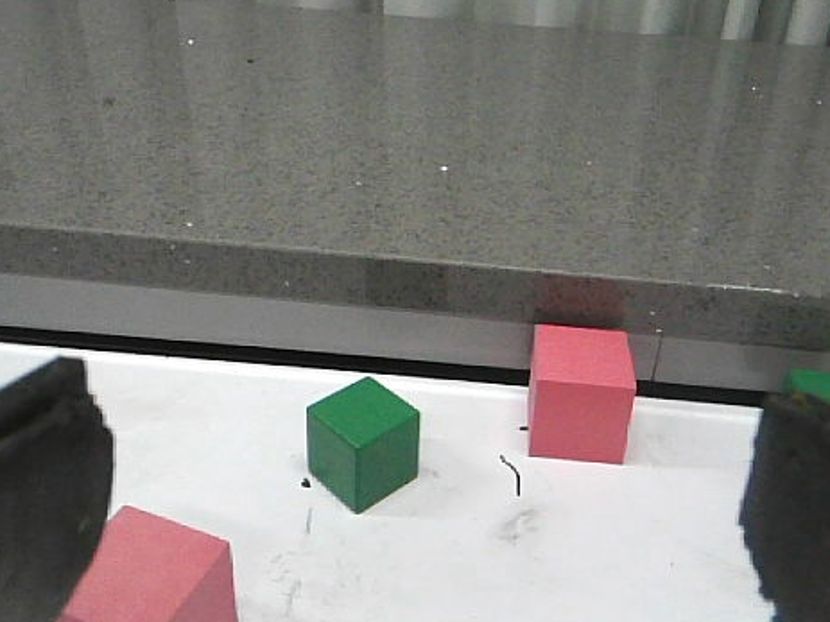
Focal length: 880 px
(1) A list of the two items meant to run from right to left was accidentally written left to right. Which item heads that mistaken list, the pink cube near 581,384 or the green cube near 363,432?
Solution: The green cube.
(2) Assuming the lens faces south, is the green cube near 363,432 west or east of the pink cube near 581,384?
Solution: East.
